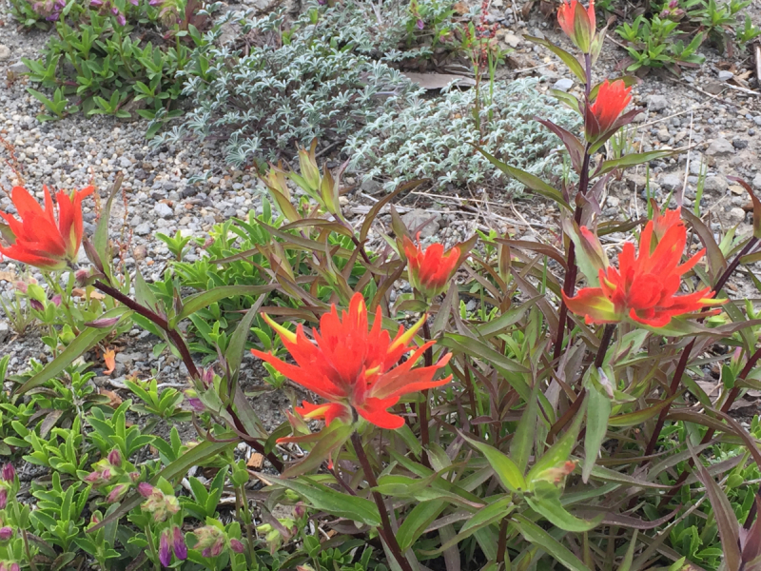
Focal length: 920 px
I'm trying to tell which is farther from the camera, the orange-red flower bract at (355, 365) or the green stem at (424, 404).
The green stem
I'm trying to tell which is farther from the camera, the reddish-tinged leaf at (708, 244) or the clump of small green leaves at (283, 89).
The clump of small green leaves
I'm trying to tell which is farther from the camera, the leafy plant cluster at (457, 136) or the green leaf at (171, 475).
The leafy plant cluster
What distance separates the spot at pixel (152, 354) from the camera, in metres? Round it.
0.58 metres
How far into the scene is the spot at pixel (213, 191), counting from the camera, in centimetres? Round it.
74 centimetres
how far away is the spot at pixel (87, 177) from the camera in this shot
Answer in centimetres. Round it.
75 centimetres
